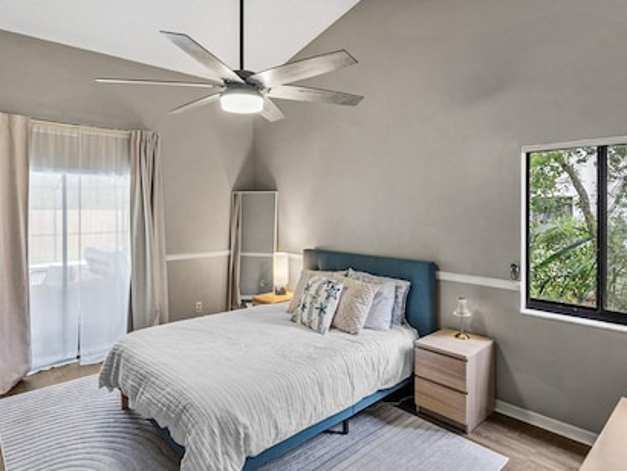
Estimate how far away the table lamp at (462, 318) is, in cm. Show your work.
Endpoints: (464, 297), (460, 339)
Physical span ~ 32.8 cm
Apparent span = sqrt((464 - 460)**2 + (339 - 297)**2) = 42 px
Focal length ~ 410 px
Depth = focal length * physical span / apparent span = 410 * 32.8 / 42 = 320.2 cm
